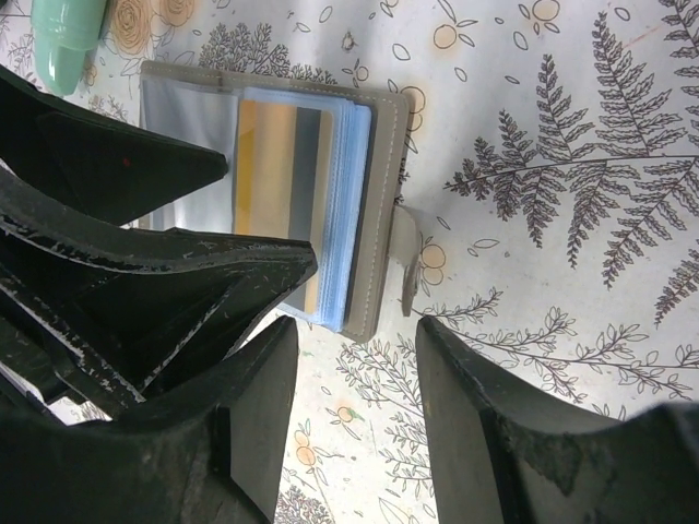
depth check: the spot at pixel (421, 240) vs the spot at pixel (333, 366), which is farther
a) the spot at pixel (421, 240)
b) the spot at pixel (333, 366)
b) the spot at pixel (333, 366)
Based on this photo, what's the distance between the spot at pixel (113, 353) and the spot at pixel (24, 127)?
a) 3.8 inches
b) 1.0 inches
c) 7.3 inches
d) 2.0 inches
a) 3.8 inches
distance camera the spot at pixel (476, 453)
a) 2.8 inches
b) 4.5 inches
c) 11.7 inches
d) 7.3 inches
a) 2.8 inches
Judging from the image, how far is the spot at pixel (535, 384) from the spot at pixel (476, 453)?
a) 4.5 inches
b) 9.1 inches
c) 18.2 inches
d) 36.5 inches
a) 4.5 inches
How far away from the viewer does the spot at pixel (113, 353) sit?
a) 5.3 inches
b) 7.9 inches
a) 5.3 inches
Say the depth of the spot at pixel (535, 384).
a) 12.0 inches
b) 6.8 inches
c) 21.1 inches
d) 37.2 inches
b) 6.8 inches
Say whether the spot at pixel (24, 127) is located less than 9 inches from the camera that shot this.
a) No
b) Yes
b) Yes
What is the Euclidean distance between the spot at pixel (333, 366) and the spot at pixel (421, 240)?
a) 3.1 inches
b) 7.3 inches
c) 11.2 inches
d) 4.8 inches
a) 3.1 inches
